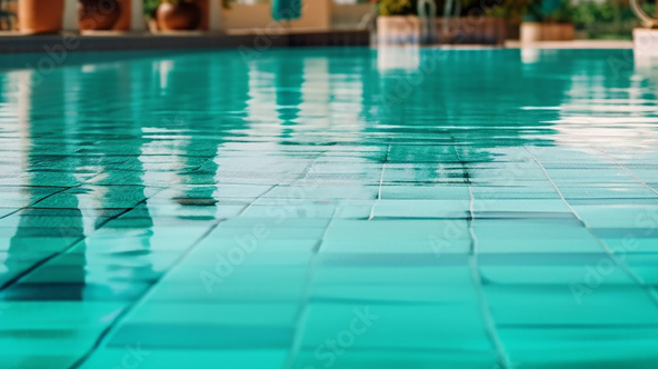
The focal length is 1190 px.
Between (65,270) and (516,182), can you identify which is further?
(516,182)

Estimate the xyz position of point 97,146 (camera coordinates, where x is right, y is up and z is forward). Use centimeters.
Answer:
(-90, 15, 467)

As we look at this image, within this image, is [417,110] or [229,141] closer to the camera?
[229,141]

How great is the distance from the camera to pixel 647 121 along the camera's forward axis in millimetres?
5561

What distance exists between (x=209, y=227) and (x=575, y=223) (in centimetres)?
87

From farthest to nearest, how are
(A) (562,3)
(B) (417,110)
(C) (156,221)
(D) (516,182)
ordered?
(A) (562,3), (B) (417,110), (D) (516,182), (C) (156,221)

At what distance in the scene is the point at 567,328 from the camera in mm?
1888

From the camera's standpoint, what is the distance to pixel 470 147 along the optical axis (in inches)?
179

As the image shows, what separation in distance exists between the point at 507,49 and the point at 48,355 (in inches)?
648

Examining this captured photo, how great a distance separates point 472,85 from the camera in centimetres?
886

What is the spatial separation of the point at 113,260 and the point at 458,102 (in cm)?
481

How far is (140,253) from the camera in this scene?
8.24 ft

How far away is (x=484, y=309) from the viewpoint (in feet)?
6.58

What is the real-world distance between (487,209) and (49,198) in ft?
3.90

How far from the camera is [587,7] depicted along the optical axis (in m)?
26.7

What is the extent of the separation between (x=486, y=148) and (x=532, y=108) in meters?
2.13

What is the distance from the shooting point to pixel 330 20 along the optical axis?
29189 mm

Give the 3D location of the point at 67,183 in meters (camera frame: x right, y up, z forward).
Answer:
(-0.78, 0.00, 3.57)

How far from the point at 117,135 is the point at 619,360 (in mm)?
3730

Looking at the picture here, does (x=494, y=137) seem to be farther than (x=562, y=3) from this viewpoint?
No

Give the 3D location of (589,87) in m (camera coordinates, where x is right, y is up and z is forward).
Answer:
(1.87, 0.70, 8.46)

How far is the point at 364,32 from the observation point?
2095 centimetres

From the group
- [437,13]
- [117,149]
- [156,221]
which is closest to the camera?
[156,221]
